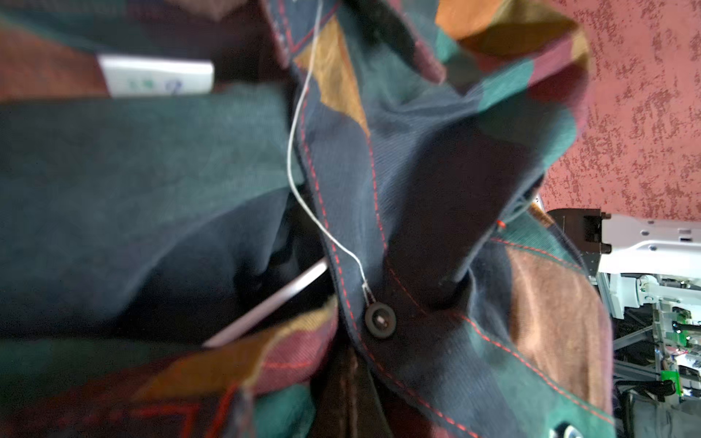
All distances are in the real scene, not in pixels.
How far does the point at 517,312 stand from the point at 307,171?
0.311ft

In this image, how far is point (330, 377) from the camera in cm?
7.5

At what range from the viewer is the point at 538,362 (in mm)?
92

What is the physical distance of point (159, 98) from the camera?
0.179ft

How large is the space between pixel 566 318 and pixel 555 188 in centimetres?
69.4

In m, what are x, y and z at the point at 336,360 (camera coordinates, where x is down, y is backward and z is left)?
(0.045, -0.082, 0.004)

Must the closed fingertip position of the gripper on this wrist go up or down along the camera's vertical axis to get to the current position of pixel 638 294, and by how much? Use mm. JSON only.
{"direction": "down", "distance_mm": 240}

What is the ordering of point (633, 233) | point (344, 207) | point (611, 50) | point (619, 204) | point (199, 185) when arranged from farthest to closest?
point (619, 204) → point (611, 50) → point (633, 233) → point (344, 207) → point (199, 185)

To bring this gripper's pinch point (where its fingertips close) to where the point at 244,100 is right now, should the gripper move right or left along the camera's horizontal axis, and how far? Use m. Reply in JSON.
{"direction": "left", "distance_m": 0.025}

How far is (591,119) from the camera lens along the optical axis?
0.513 metres

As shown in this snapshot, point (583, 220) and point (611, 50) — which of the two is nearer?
point (583, 220)

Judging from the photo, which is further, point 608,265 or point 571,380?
point 608,265

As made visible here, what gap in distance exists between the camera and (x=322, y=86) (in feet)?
0.240

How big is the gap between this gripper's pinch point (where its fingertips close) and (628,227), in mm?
404

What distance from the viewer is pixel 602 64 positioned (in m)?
0.462

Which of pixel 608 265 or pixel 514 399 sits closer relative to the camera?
pixel 514 399

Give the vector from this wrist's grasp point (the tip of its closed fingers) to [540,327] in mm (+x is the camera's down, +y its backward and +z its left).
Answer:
(-9, -3, -77)

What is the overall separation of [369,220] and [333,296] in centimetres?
3.0

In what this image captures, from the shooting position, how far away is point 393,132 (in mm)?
94

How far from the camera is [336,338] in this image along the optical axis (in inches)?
3.51

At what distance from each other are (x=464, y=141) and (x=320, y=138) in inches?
2.63

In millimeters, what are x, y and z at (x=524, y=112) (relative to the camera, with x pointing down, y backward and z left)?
(-42, -105, -75)

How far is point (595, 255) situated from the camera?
0.304 m

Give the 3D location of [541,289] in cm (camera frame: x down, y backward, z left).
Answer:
(2.9, -10.4, -8.2)

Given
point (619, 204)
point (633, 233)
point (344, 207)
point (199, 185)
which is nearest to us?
point (199, 185)

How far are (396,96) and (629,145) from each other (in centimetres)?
69.9

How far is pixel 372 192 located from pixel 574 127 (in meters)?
0.090
